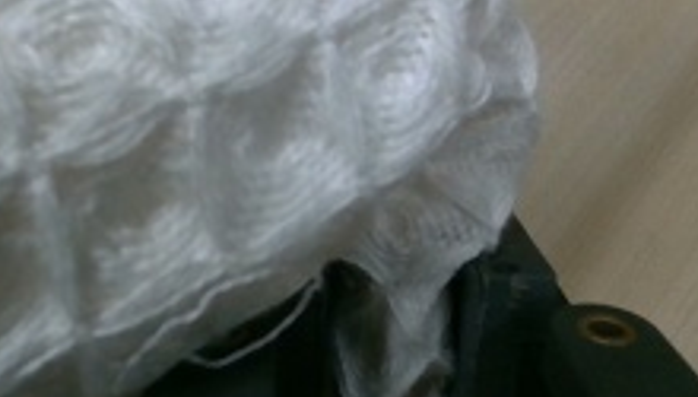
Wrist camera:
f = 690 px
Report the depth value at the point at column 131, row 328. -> Maybe 2.4 in.
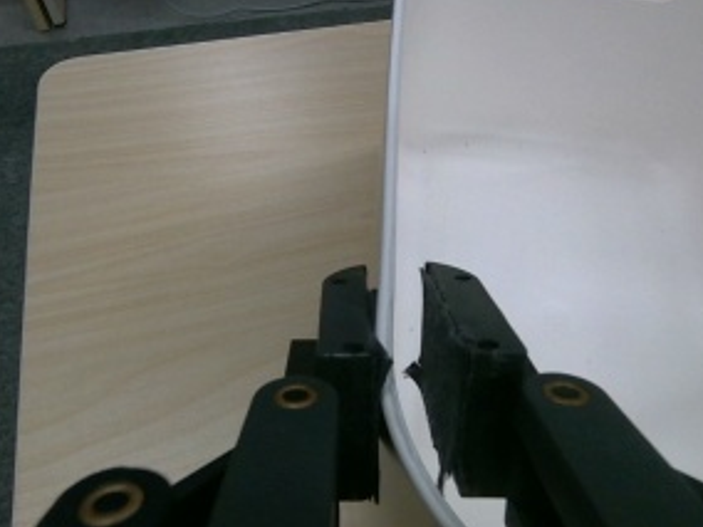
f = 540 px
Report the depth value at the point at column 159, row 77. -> Maybe 13.4 in.
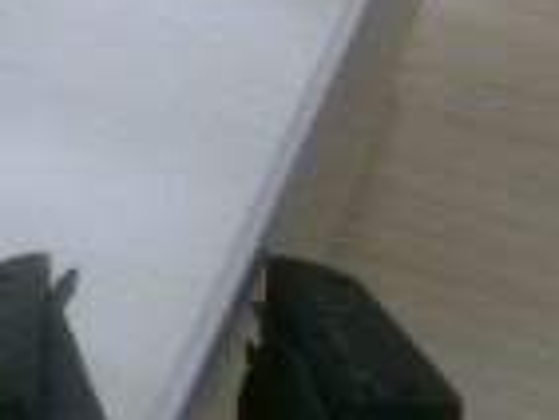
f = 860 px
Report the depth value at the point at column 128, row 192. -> Maybe 9.9 in.
